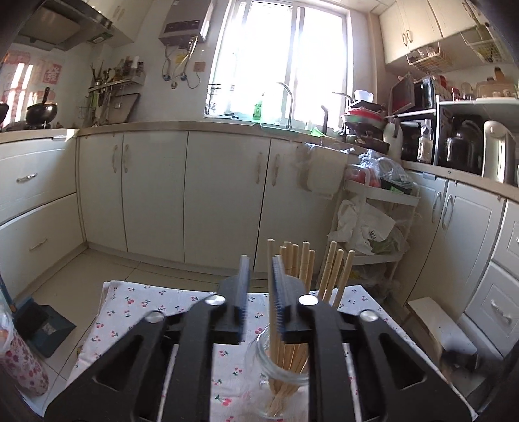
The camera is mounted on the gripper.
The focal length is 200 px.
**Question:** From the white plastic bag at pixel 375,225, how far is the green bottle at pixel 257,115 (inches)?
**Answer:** 42.3 inches or so.

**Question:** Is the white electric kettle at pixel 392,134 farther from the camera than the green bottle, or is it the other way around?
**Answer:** The green bottle, it's more distant.

